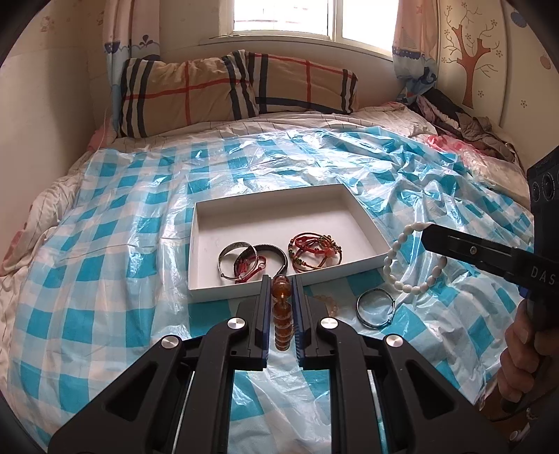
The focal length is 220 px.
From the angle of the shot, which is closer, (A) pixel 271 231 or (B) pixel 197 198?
(A) pixel 271 231

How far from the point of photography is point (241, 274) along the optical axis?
295 millimetres

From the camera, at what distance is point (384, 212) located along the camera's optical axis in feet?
1.23

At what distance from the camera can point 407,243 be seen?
1.072ft

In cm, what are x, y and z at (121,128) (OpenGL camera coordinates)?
(-70.4, 44.7, -70.1)

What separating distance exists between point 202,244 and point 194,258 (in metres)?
0.04

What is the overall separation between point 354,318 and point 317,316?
0.656 ft

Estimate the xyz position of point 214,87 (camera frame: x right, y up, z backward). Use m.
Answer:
(-0.269, 0.598, -0.746)

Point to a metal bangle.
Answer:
(376, 309)

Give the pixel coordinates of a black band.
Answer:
(277, 251)

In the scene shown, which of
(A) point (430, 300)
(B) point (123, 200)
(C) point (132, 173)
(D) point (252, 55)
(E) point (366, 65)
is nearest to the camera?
(A) point (430, 300)

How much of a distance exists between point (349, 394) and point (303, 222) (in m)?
0.34

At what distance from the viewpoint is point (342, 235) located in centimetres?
36.1

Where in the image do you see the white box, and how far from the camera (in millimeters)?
(210,290), 251 millimeters

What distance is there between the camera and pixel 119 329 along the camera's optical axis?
0.698 feet

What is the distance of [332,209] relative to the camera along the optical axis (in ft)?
1.34

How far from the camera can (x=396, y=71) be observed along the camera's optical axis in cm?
96.0

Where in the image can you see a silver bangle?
(231, 260)

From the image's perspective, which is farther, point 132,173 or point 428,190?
point 132,173

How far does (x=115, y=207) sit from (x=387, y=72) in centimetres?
155.9

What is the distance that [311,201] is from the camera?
0.42 m

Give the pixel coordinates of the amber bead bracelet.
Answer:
(281, 311)

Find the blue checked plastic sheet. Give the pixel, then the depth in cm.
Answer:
[105,297], 23.6 cm
